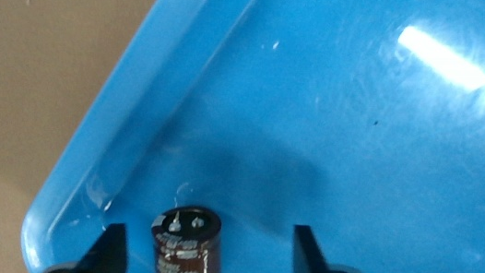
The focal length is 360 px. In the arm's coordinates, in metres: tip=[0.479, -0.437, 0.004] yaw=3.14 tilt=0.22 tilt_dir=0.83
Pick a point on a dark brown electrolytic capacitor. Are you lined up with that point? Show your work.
Dark brown electrolytic capacitor: at (185, 267)
Where the gripper would land: (209, 250)
Error right in the picture ≈ -0.003 m
Error up in the picture ≈ 0.013 m (as if seen from straight overhead; perspective puts the point's pixel below the landing spot)
Picture right, in the arm's axes = (cos(yaw), sin(yaw)) = (cos(3.14), sin(3.14)) = (-1.000, 0.002)
Picture up, in the arm's axes = (-sin(yaw), cos(yaw)) = (-0.002, -1.000)
Move = error right × picture right + error up × picture up = -0.003 × (-1.000, 0.002) + 0.013 × (-0.002, -1.000) = (0.003, -0.013) m
Goal = tip + move = (0.479, -0.437) + (0.003, -0.013) = (0.482, -0.450) m
Distance to move = √(0.003² + (-0.013)²) = 0.013 m
Lined up (within 0.02 m)? 0.013 < 0.02, so yes
